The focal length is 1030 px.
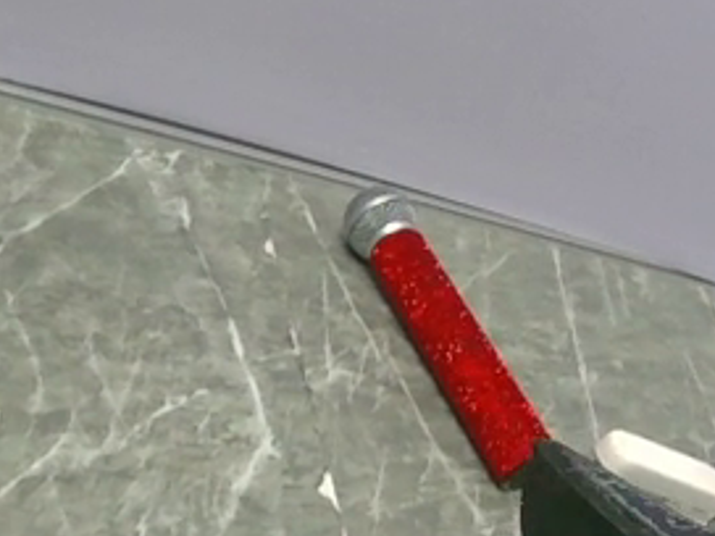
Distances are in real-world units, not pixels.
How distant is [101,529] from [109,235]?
0.214 meters

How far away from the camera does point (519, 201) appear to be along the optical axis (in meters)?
0.874

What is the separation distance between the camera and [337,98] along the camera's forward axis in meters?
0.773

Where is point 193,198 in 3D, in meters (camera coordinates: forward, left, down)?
(0.681, 0.110, -0.046)

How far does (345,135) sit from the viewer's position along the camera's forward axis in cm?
79.5

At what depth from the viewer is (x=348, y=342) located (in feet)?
2.103

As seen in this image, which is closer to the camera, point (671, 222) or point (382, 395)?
point (382, 395)

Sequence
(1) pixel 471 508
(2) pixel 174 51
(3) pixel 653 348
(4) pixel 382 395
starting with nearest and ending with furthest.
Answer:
(1) pixel 471 508 < (4) pixel 382 395 < (2) pixel 174 51 < (3) pixel 653 348

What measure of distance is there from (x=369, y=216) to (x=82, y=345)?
0.237m

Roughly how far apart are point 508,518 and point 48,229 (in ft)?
1.027

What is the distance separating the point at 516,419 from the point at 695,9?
1.185 feet

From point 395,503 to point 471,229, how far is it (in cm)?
32.0

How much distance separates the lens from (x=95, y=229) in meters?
0.610

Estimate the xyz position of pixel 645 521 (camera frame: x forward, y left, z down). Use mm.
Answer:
(109, -30, 27)

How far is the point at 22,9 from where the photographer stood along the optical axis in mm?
675

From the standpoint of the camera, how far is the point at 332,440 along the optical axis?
0.568 metres

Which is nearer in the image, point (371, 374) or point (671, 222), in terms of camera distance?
point (371, 374)

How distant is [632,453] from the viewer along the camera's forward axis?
1.985 feet

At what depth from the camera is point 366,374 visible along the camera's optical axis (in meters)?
0.627

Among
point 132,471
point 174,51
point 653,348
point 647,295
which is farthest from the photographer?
point 647,295

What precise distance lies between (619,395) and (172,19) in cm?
40.7

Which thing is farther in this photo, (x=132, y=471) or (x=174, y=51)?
(x=174, y=51)

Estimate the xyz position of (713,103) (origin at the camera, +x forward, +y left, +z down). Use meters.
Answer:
(0.844, -0.278, -0.128)
